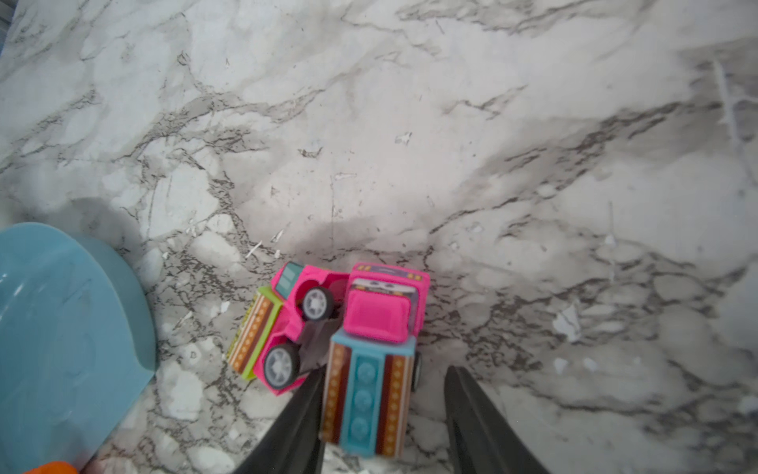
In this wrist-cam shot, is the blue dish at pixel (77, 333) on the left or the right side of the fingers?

left

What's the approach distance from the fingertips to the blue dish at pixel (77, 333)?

4.8 cm

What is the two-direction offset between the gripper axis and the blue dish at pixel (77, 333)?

17.4 cm to the left, then 2.6 cm down

